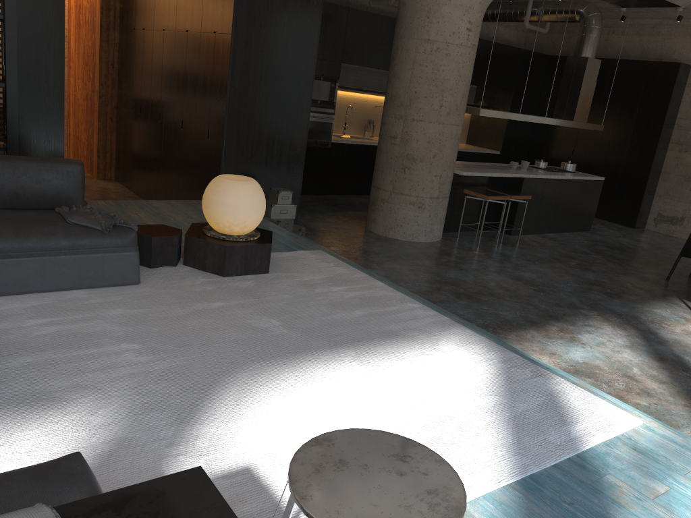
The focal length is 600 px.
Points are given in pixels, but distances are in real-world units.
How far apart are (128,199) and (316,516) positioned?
24.2 ft

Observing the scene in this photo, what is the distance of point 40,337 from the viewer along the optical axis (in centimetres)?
297

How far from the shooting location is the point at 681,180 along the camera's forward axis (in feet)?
36.0

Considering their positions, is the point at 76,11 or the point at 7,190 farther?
the point at 76,11

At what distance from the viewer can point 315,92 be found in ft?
31.3

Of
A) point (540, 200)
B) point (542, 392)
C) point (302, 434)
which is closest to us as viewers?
point (302, 434)

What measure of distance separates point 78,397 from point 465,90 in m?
6.35

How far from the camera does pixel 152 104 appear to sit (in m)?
7.59

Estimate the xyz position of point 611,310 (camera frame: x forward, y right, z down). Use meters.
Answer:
(6.21, 2.76, 0.54)

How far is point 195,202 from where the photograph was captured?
6.33 metres

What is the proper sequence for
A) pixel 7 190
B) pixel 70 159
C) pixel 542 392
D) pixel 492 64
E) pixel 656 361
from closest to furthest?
pixel 542 392 < pixel 7 190 < pixel 70 159 < pixel 656 361 < pixel 492 64

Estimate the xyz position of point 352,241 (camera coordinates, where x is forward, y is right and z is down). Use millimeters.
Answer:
(7473, 88, -215)

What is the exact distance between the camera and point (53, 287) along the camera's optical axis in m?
3.52

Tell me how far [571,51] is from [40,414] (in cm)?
1280

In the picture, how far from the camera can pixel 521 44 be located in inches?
529

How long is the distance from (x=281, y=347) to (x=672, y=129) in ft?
34.2

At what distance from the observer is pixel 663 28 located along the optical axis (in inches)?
435

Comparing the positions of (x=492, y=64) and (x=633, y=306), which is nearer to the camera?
(x=633, y=306)

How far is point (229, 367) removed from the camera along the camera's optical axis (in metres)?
2.95

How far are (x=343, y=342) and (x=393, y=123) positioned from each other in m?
4.85

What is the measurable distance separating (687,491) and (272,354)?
77.7 inches

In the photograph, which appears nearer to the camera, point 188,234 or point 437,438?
point 437,438

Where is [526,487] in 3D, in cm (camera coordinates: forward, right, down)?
(235, 71, 90)
